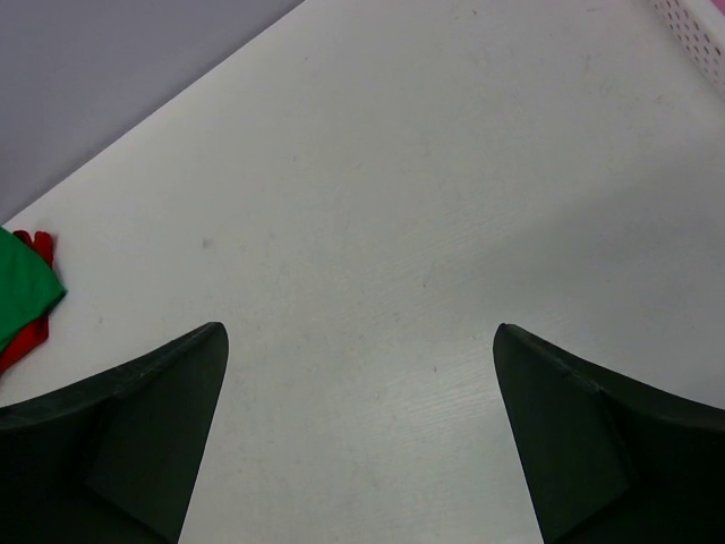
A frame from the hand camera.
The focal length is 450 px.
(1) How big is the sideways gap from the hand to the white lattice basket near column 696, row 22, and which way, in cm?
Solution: 19.4 cm to the right
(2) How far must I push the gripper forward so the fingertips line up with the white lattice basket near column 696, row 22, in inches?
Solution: 7.4 in
